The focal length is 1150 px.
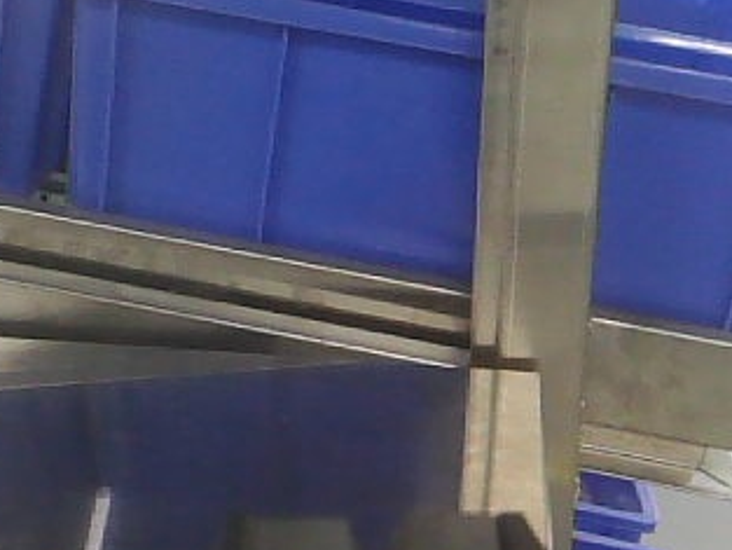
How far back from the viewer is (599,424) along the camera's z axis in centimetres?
70.6

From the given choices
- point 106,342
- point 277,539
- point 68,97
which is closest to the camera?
point 277,539

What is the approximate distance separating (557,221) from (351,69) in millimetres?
156

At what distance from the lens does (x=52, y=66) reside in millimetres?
764

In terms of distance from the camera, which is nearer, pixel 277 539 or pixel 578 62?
pixel 277 539

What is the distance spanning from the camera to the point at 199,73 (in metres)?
0.691

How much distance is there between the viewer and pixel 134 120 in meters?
0.704

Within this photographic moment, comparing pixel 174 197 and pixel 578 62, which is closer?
pixel 578 62

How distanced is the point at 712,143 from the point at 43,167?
0.439 m

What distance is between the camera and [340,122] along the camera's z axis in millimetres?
694

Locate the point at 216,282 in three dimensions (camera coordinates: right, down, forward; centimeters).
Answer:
(-9.1, 0.4, 69.9)

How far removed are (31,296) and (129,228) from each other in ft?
0.228

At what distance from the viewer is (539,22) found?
1.946 feet

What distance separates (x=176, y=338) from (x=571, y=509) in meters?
0.247

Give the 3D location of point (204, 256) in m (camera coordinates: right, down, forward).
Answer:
(-0.097, -0.011, 0.693)

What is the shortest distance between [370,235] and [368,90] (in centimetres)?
9.0

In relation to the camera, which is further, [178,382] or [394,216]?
[394,216]

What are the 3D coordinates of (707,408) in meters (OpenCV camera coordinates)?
(0.204, 0.080, 0.693)

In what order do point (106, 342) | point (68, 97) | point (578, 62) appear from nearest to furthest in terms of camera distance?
1. point (578, 62)
2. point (106, 342)
3. point (68, 97)

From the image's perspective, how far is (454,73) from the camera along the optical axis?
0.676m

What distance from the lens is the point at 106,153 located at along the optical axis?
71.3 centimetres

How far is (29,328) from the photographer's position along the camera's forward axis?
26.81 inches

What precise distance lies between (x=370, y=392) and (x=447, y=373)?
0.156 ft
